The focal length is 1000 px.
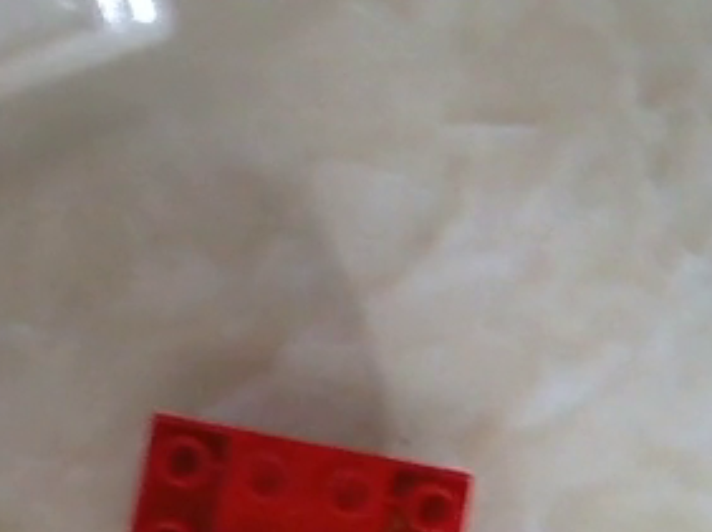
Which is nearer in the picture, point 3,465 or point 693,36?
point 3,465

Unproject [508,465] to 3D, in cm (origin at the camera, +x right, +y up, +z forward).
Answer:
(3.2, -4.3, 21.7)

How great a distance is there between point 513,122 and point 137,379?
0.329 ft

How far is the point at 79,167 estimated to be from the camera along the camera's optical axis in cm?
21.2

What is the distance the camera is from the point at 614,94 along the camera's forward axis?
23.0 centimetres

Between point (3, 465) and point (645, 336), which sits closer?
point (3, 465)

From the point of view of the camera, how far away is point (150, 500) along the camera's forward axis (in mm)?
186

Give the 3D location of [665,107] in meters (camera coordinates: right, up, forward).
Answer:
(0.068, 0.035, 0.232)

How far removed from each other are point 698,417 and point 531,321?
0.135 ft

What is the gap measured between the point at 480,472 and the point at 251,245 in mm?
69

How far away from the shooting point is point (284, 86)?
0.724 ft

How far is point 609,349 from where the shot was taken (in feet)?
0.732

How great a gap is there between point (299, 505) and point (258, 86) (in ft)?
0.299

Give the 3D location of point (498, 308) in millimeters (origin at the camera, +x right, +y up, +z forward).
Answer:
(30, -9, 221)

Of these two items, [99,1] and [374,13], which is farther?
[374,13]

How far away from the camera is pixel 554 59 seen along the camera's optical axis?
22.9 cm

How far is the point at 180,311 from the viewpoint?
0.212 meters

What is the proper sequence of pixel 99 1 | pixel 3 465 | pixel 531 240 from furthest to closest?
1. pixel 531 240
2. pixel 3 465
3. pixel 99 1

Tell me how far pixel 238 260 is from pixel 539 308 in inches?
2.60

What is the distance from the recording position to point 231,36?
220 millimetres

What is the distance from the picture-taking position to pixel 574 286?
22.4cm

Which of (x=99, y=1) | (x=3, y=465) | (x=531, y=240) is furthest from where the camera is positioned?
(x=531, y=240)

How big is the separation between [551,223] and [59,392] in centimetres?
11.3
